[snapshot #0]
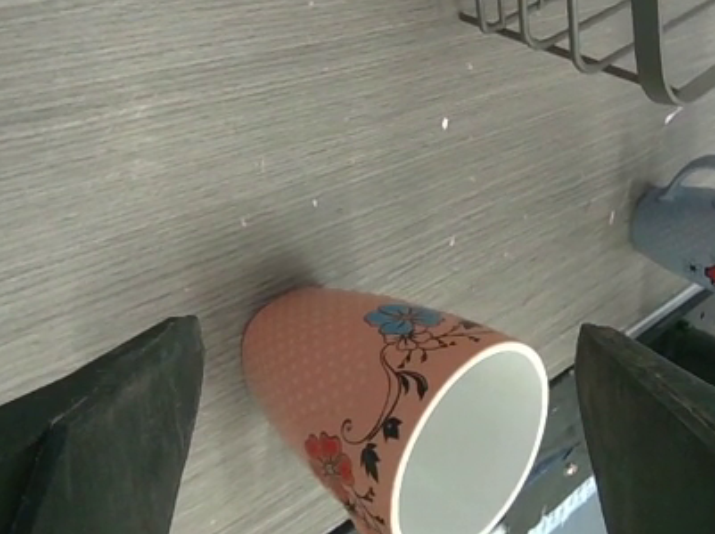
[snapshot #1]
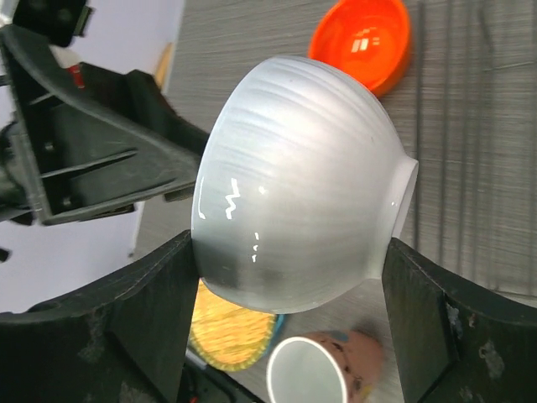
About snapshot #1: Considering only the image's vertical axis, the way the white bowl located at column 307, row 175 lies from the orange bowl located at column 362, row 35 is down.
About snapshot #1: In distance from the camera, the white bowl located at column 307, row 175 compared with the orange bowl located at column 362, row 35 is closer.
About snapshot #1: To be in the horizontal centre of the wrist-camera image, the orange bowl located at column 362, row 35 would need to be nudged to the left.
